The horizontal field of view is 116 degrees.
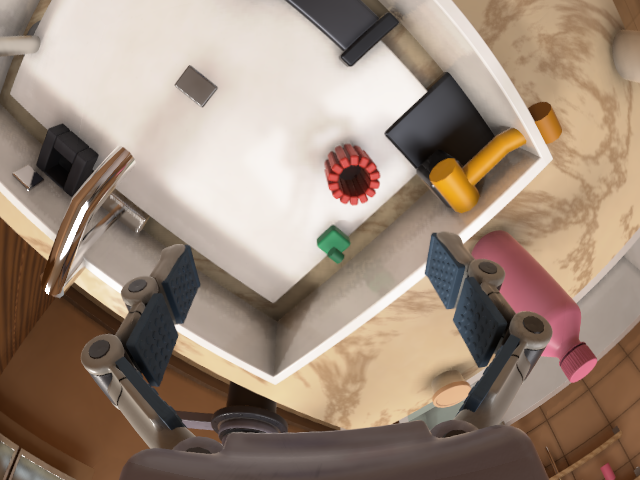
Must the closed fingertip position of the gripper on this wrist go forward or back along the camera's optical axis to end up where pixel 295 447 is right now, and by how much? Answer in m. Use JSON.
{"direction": "back", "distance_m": 0.092}

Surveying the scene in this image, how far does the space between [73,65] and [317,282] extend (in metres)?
0.36

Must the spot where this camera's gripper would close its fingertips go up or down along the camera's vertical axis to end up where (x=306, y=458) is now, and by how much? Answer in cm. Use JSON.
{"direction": "down", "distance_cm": 2.8}

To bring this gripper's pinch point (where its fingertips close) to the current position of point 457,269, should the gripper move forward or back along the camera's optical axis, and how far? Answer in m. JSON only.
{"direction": "back", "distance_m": 0.027}

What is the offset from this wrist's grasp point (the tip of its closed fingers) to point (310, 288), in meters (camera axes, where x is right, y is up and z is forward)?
(-0.008, -0.049, 0.235)

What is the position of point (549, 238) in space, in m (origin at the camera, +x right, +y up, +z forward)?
(0.319, 0.002, 0.361)

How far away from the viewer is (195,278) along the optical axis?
0.447 ft

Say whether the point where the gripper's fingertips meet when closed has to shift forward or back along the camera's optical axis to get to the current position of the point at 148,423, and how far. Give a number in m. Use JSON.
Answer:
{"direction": "back", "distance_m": 0.078}

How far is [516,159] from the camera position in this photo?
0.770 feet

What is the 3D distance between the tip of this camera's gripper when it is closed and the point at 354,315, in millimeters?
163

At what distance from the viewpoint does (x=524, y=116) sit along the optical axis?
0.639 feet

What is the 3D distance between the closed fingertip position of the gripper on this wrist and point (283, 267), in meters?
0.21

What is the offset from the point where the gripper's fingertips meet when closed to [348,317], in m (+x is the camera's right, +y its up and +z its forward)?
(0.030, -0.064, 0.152)

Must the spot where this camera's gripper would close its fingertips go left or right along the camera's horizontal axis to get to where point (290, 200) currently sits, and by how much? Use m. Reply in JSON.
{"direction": "left", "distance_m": 0.025}

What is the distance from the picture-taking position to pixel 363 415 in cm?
53.9

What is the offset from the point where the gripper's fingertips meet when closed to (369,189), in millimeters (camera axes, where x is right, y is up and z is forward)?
(44, 50, 118)

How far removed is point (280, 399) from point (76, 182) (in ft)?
1.47

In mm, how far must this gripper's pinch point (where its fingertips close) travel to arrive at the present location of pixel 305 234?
186

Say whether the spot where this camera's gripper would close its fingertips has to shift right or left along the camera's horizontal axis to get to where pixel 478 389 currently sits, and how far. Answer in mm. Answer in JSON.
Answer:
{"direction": "right", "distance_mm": 43}

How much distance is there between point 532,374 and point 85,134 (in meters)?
2.33
